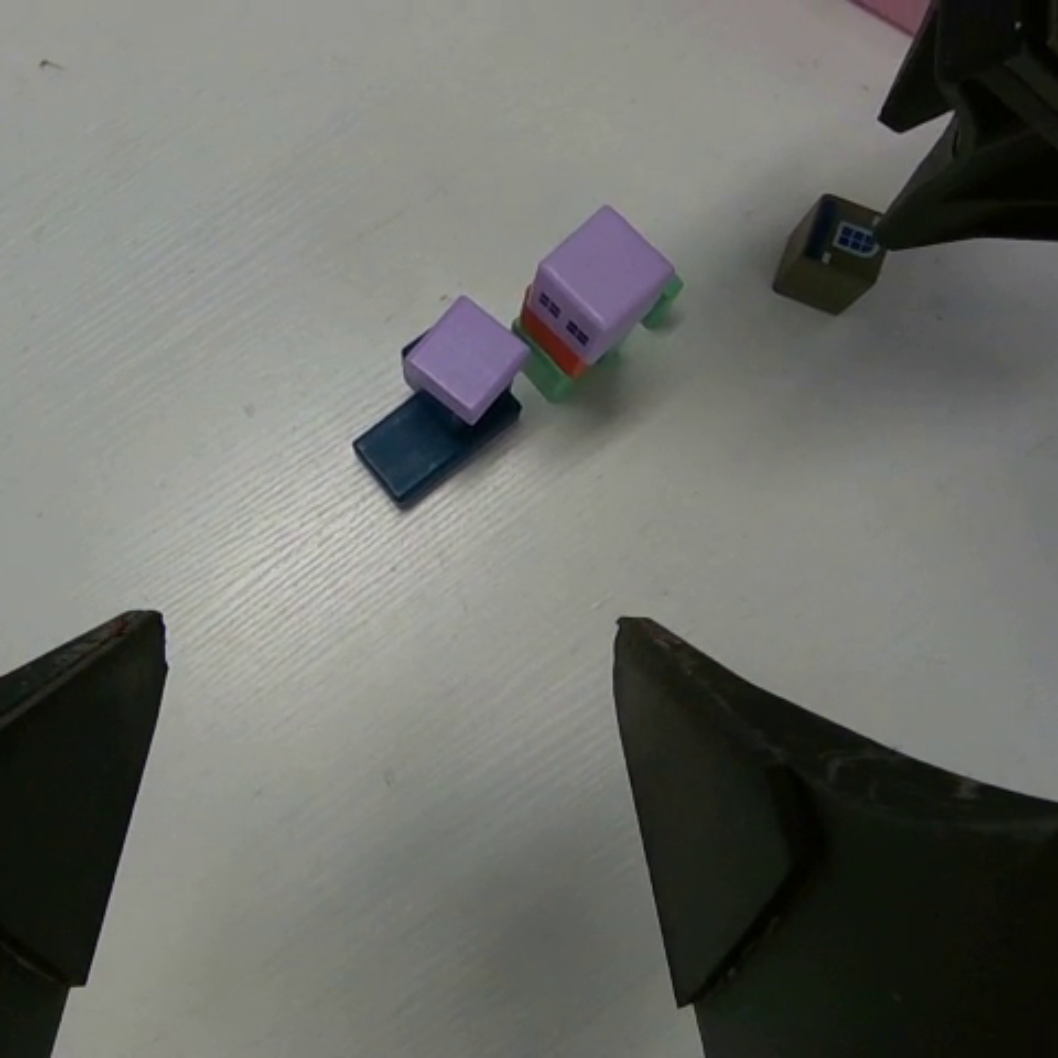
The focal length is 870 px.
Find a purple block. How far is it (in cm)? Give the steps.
Location: (602, 274)
Edge pixels: (553, 330), (645, 238)
Size in pixels = √((645 - 553)² + (330 - 238)²) = 130 px
Physical size ≈ 3.8 cm
Depth = focal length × physical size / size in pixels = 870 × 3.8 / 130 = 25.4 cm
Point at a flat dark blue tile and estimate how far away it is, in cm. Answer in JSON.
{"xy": [415, 452], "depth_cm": 32.4}
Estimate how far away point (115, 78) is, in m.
0.36
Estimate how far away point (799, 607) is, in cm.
32.7
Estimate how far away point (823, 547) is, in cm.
33.1
